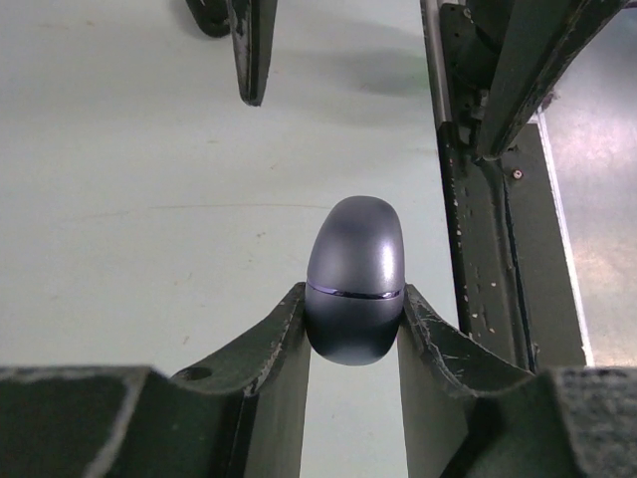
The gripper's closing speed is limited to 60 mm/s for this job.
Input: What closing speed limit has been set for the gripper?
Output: The gripper's closing speed is limited to 60 mm/s.
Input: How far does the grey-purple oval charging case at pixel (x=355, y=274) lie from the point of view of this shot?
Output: 11.1 cm
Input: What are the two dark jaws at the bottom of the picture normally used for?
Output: Gripping and holding objects
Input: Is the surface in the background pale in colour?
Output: Yes, it's pale.
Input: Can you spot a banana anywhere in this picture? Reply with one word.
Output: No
